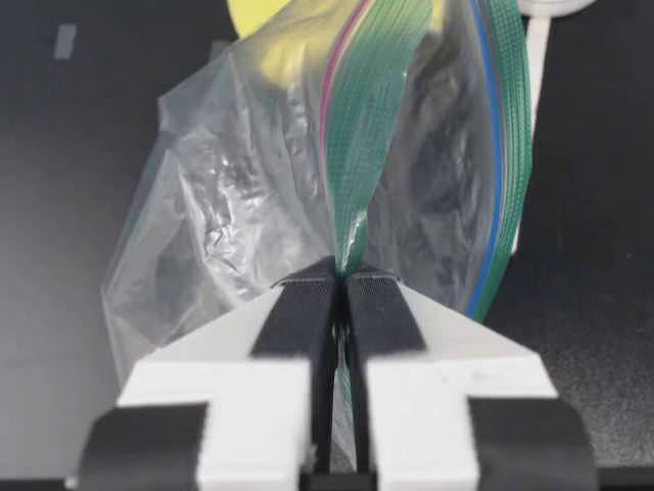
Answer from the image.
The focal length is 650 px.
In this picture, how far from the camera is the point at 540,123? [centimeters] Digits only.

28.9

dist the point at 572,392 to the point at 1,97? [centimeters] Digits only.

31.9

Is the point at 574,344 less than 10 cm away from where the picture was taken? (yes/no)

no

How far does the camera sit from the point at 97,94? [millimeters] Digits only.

335

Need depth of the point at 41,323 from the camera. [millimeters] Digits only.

320

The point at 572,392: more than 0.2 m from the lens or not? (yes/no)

yes

